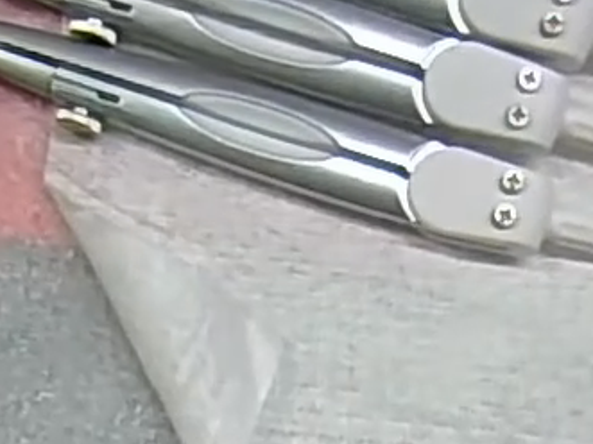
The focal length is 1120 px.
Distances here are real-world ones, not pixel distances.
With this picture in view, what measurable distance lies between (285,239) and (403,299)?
0.022 meters

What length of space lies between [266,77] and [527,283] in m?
0.056

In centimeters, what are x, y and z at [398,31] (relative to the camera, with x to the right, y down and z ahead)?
(1.7, -3.2, 19.0)

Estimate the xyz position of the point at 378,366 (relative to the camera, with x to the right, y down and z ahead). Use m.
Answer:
(0.013, 0.023, 0.180)

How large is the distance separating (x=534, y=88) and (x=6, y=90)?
89mm

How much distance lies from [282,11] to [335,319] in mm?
53

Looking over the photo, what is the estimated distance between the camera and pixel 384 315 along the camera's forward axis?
7.23 inches

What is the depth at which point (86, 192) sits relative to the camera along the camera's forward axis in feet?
0.625

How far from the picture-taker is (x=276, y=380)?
17.6 cm

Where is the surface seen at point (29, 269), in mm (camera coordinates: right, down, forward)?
(-44, 8, 187)

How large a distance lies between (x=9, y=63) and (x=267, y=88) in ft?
0.142

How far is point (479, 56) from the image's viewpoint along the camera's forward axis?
0.187m

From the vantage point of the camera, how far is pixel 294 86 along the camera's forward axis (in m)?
0.190

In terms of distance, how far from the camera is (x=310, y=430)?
175mm

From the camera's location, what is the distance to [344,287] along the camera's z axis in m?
0.186

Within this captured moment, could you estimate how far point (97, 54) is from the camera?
19.2cm

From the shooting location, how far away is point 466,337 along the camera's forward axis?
183 mm

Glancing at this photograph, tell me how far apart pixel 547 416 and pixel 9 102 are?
0.105 metres
